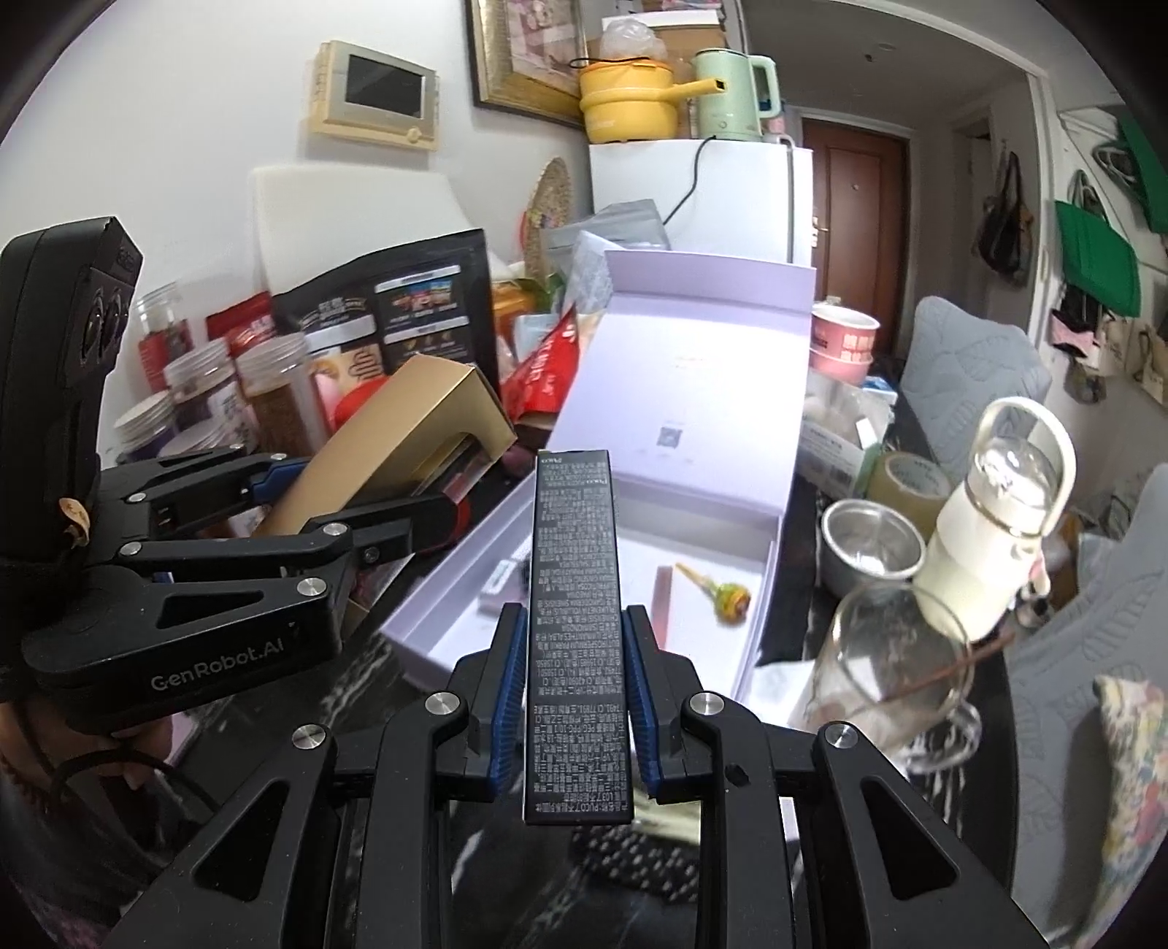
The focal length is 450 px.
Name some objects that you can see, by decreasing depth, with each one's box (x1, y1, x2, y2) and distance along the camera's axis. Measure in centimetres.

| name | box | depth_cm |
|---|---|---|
| red snack bag | [501, 309, 580, 429] | 45.8 |
| lavender gift box | [381, 250, 815, 698] | 39.8 |
| tape roll | [867, 452, 952, 542] | 39.7 |
| red snack bag | [207, 292, 276, 358] | 35.6 |
| stainless steel bowl | [820, 499, 926, 599] | 34.6 |
| wrapped lollipop | [675, 563, 750, 624] | 30.8 |
| clear plastic jar | [237, 333, 329, 457] | 26.3 |
| clear plastic jar | [165, 339, 256, 450] | 24.2 |
| clear glass mug | [793, 583, 982, 774] | 19.9 |
| gold cardboard box | [256, 355, 515, 536] | 13.3 |

